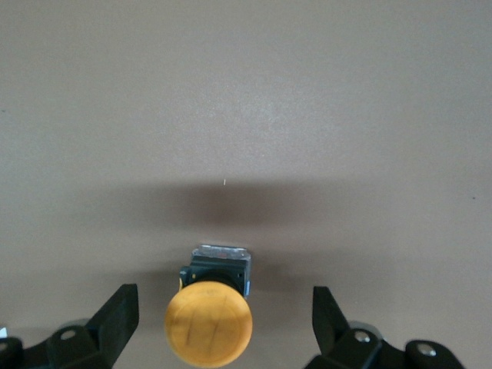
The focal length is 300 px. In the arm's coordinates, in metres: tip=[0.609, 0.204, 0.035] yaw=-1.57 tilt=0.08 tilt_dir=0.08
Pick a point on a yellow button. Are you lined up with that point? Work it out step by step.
Yellow button: at (209, 319)
Going straight down, the gripper lands at: (228, 294)
Error right in the image ≈ -0.006 m
Error up in the image ≈ 0.004 m
Image right, in the arm's axes = (cos(yaw), sin(yaw)) = (cos(-1.57), sin(-1.57)) = (0.001, -1.000)
Image up, in the arm's axes = (-sin(yaw), cos(yaw)) = (1.000, 0.001)
Move = error right * image right + error up * image up = -0.006 * (0.001, -1.000) + 0.004 * (1.000, 0.001) = (0.004, 0.006) m
New position = tip + move = (0.609, 0.204) + (0.004, 0.006) = (0.613, 0.210) m
Distance to move = sqrt(0.004^2 + 0.006^2) = 0.007 m
Lined up (within 0.02 m)? 0.007 < 0.02, so yes
